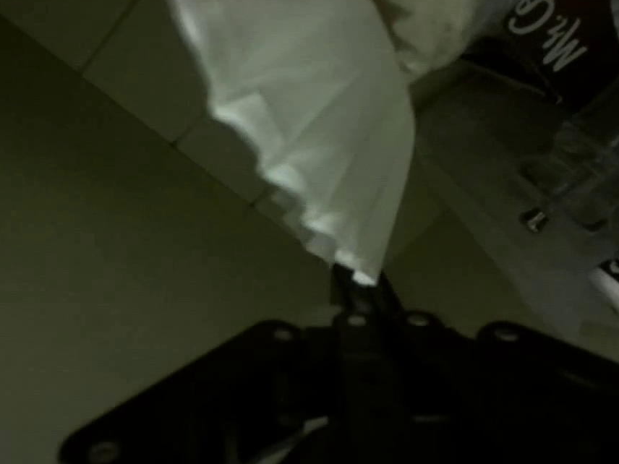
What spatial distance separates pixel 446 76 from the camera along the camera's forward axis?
0.409 meters

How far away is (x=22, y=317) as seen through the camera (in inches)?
6.00

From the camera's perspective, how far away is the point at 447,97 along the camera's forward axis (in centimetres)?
40.7

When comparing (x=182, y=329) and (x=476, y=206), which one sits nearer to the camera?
(x=182, y=329)

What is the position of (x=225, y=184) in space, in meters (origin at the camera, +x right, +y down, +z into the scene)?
(-0.067, -0.038, 0.421)

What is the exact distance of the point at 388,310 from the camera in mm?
140

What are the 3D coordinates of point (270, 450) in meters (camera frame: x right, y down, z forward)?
(-0.009, 0.048, 0.116)

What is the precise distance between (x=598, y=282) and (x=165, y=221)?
21.6 centimetres

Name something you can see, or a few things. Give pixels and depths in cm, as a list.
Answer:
- cupcake liners (312, 102): 14.7 cm
- dark lettered box (586, 29): 27.5 cm

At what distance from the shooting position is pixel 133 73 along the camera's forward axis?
1.189 ft

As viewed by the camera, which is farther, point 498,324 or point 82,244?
point 82,244

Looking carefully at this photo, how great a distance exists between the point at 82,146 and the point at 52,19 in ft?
0.385

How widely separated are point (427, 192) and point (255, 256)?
18.2cm

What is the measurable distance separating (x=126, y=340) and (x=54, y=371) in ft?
0.124

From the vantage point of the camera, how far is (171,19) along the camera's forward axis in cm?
35.2

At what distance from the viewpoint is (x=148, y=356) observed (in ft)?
0.613

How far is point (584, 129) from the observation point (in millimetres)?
301

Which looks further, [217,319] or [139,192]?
[139,192]
